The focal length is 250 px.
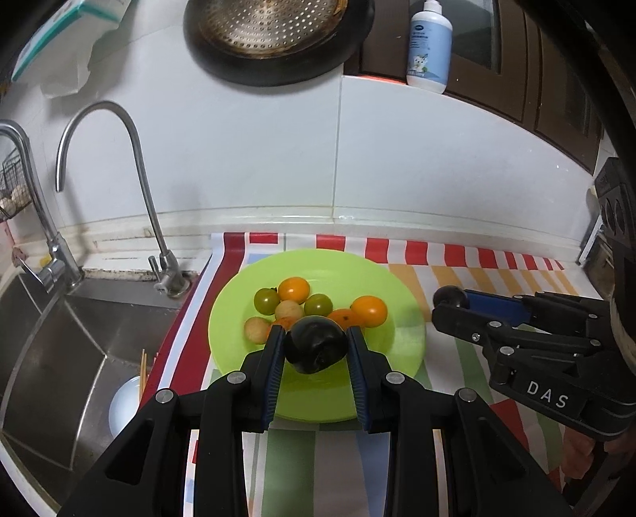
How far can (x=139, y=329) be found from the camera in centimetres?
24.8

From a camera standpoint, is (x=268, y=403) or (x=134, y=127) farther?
(x=134, y=127)

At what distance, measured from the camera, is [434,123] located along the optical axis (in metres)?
0.254

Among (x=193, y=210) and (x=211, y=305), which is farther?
(x=193, y=210)

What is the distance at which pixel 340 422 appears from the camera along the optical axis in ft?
0.554

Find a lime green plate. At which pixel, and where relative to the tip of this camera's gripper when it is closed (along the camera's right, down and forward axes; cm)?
(381,278), offset (7.9, -2.5, 15.4)

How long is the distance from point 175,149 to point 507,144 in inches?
19.42

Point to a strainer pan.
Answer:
(274, 31)

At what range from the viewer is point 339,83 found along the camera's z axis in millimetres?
228

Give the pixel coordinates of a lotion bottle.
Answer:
(429, 43)

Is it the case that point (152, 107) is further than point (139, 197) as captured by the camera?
No

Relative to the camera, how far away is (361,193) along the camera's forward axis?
1.059 feet

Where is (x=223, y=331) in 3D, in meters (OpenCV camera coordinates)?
(-0.088, 0.059, 0.217)

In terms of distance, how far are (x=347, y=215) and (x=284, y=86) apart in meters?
0.199

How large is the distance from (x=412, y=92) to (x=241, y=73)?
8.14 inches

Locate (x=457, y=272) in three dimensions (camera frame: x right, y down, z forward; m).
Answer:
(0.216, 0.003, 0.327)

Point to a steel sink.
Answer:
(47, 341)

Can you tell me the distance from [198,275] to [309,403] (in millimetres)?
232

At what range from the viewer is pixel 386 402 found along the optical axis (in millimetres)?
67

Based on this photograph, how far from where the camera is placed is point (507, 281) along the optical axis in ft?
1.028

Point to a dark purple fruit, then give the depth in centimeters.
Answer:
[315, 349], 10.0 centimeters

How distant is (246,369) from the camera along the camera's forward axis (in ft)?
0.274
